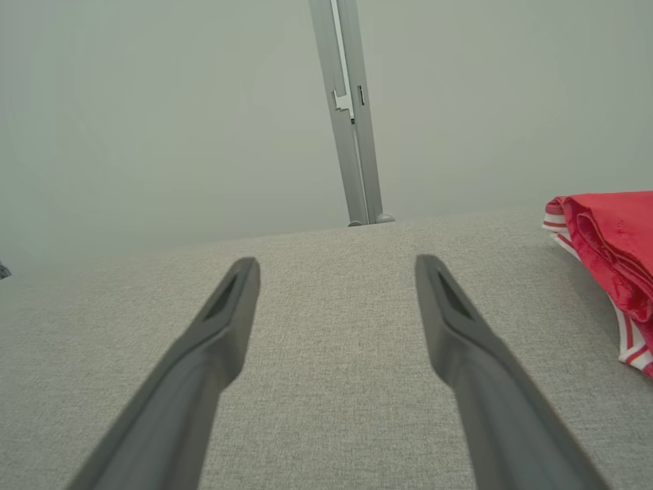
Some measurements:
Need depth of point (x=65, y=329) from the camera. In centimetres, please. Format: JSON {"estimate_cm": 39.3}
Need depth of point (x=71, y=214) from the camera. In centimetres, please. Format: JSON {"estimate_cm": 83.6}
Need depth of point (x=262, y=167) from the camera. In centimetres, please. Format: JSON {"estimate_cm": 72.8}
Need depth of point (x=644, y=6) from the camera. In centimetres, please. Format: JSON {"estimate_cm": 51.7}
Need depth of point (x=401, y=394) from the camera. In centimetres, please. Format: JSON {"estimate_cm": 25.6}
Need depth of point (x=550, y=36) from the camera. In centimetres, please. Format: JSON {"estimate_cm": 55.5}
